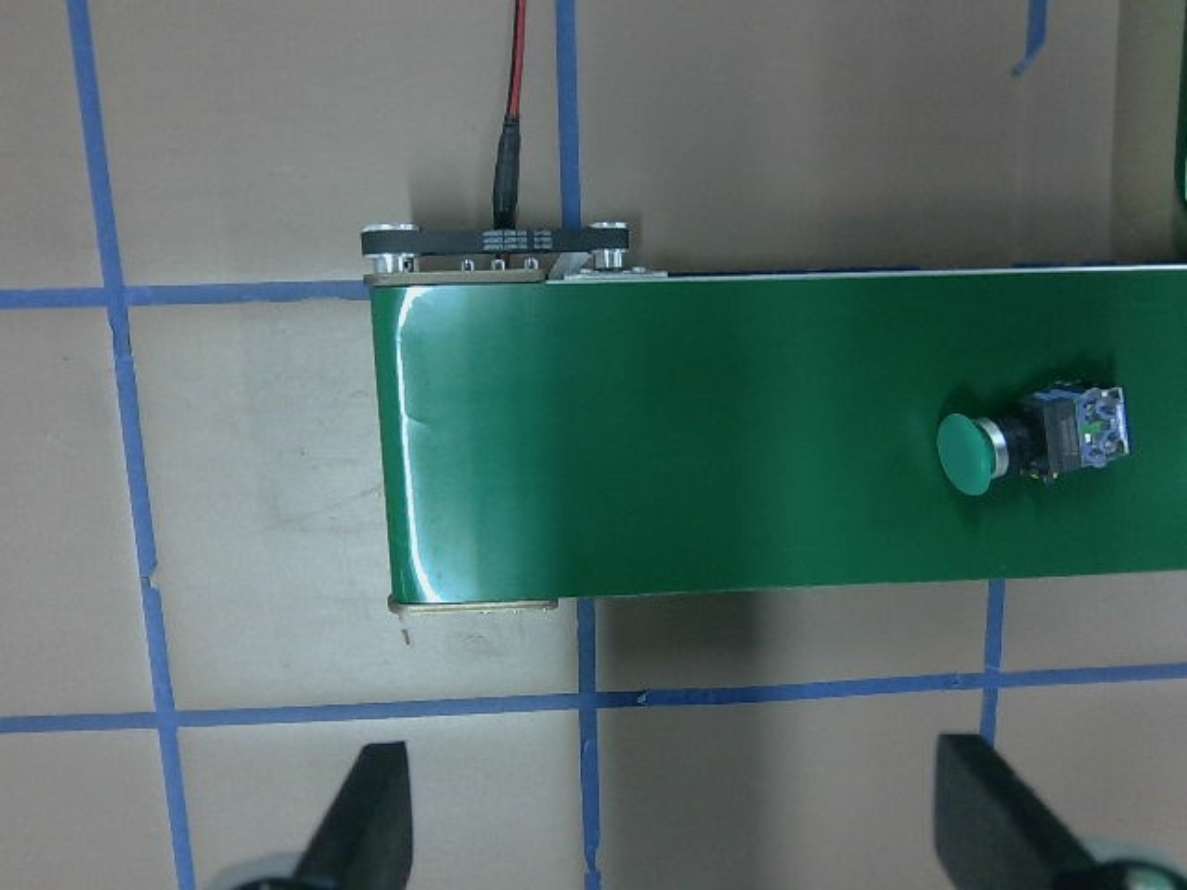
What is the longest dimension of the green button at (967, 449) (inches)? 1.5
